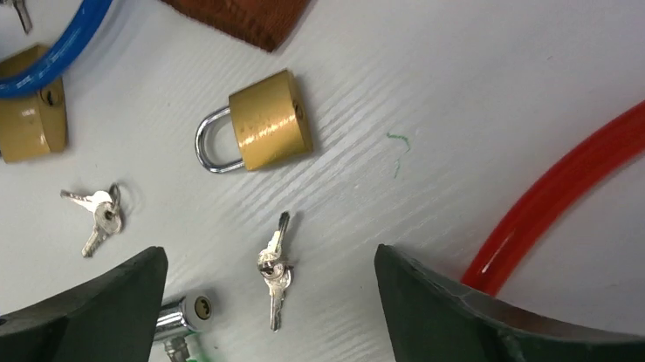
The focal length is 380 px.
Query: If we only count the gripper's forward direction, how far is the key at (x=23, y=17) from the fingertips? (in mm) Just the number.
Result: 173
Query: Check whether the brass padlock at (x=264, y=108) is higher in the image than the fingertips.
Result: Yes.
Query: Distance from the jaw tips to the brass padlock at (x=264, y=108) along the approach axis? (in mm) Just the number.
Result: 51
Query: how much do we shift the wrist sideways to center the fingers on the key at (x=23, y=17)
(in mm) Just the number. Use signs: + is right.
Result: -165
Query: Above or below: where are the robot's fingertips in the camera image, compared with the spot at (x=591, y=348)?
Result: Above.
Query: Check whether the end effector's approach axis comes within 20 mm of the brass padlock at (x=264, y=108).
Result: No.
